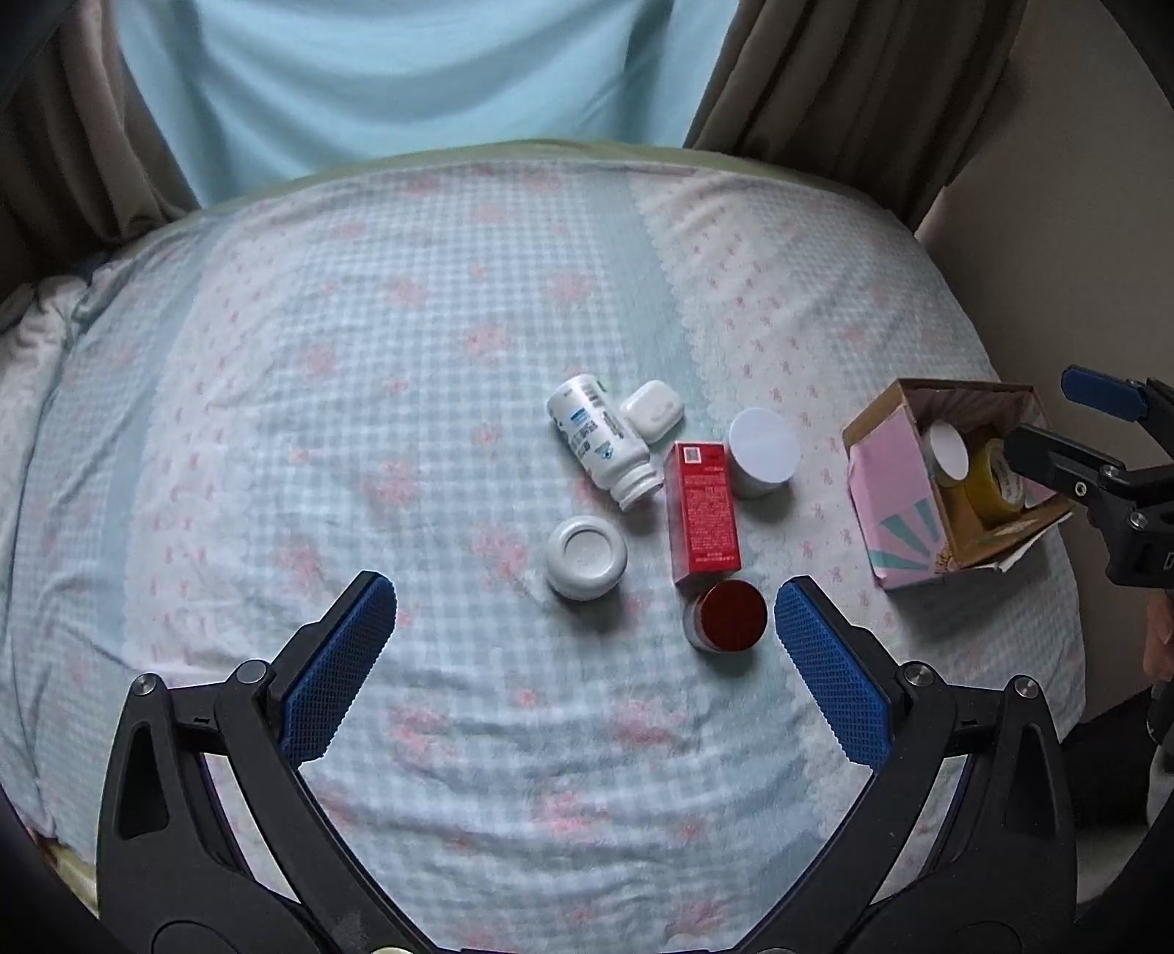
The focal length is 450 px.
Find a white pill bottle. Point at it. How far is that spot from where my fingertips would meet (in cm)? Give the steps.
Where the fingertips would meet: pixel (586, 568), depth ≈ 13.1 cm
White pill bottle: pixel (613, 455), depth ≈ 33.0 cm
Forward = object depth - fingertip depth = 33.0 - 13.1 = 19.9 cm
Right of the fingertips ≈ 1.9 cm
Down from the fingertips ≈ -3.1 cm
Total distance = √(forward² + right² + down²) = √(19.9² + 1.9² + (-3.1)²) = 20.2 cm
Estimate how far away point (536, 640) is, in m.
0.303
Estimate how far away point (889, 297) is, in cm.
52.6
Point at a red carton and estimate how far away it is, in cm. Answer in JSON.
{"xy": [703, 531], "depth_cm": 31.8}
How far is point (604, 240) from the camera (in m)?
0.491
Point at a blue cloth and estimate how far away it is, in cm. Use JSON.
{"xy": [385, 94], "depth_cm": 60.4}
